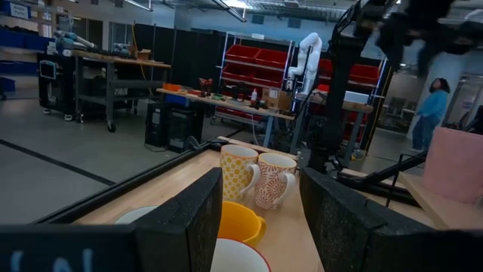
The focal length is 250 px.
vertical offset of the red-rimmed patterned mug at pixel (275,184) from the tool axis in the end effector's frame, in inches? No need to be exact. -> down: 8
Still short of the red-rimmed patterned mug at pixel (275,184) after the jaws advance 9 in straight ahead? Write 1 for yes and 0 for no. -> 1
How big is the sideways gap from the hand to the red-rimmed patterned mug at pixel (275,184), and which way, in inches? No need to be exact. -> right: 2
